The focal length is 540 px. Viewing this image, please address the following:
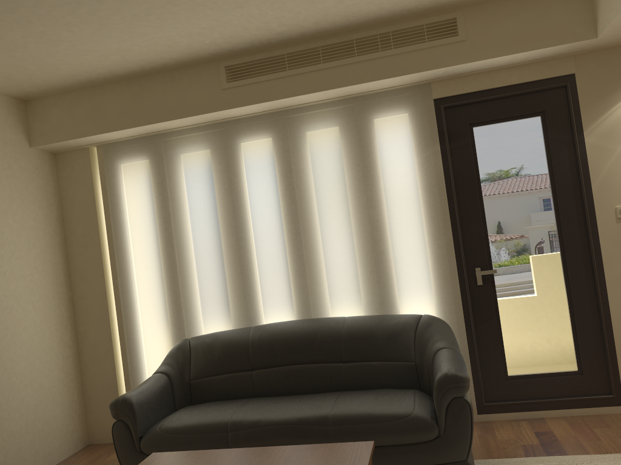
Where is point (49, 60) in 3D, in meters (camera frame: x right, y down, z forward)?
(-1.83, -1.21, 3.76)

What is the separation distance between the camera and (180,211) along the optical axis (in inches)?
178

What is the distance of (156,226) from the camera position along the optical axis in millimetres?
4577

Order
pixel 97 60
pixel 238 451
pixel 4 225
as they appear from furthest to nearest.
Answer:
1. pixel 4 225
2. pixel 97 60
3. pixel 238 451

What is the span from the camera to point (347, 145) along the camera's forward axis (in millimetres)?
4232

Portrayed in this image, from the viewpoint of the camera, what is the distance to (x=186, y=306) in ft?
14.8

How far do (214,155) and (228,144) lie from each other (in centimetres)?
15

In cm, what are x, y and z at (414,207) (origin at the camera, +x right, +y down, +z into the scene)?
(80, -19, 412)

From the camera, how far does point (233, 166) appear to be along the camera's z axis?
4.43 meters

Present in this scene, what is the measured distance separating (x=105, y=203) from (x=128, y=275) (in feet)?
2.19

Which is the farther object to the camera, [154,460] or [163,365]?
[163,365]

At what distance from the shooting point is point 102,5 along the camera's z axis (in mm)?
3093

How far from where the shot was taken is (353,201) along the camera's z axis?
166 inches

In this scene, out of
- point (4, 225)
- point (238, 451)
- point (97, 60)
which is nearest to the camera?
point (238, 451)

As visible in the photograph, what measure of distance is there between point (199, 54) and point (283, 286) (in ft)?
6.23

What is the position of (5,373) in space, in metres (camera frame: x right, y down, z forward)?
(-2.23, 1.04, 3.94)

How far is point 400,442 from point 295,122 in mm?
2517

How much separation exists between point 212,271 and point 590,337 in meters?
2.94

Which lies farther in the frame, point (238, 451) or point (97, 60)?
point (97, 60)

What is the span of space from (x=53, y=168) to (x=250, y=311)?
2193 millimetres

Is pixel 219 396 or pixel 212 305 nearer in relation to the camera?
pixel 219 396

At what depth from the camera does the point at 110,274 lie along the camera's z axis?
15.7 feet

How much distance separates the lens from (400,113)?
4148 millimetres
